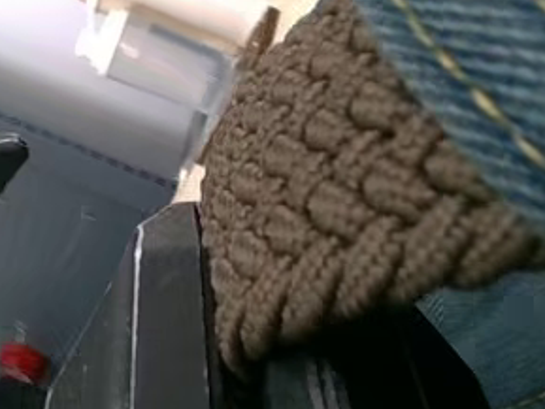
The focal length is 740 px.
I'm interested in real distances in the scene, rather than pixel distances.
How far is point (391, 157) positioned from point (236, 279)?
1.8 cm

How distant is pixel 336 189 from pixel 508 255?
0.047ft

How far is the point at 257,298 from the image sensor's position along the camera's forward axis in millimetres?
64

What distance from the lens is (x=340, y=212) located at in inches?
2.43

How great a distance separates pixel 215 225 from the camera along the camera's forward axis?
7.5 cm

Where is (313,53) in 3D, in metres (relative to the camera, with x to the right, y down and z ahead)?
(0.004, -0.015, 0.072)

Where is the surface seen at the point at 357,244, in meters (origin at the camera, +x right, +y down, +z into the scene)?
(0.007, 0.003, 0.060)

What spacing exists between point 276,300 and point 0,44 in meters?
1.05

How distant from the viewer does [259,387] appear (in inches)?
2.55

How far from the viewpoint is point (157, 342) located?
0.208ft

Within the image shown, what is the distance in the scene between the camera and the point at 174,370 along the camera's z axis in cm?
6.2

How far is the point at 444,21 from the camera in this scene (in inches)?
2.32

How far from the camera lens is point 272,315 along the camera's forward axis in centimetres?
6.3

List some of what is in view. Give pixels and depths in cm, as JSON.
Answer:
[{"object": "braid", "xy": [353, 178], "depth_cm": 6.2}]

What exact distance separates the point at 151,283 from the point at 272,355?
0.01 meters
